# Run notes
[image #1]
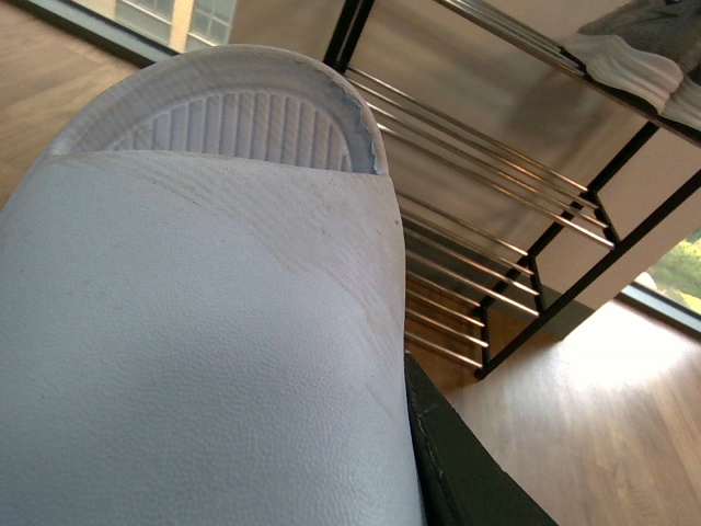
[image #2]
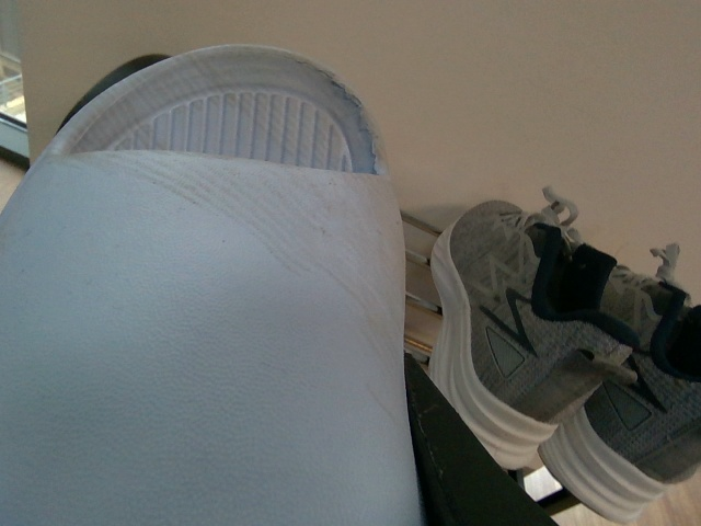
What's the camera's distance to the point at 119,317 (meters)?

0.064 m

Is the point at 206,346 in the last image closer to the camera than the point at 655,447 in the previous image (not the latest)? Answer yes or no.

Yes

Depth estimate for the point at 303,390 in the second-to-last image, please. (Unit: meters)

0.063 m

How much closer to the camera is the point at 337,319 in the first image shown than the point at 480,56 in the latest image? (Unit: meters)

0.318 m

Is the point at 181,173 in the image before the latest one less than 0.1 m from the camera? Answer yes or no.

Yes

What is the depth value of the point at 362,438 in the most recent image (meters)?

0.066 m

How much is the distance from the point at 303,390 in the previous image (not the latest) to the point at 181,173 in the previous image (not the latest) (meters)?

0.040 m

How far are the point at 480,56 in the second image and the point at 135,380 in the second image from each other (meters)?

0.412 m

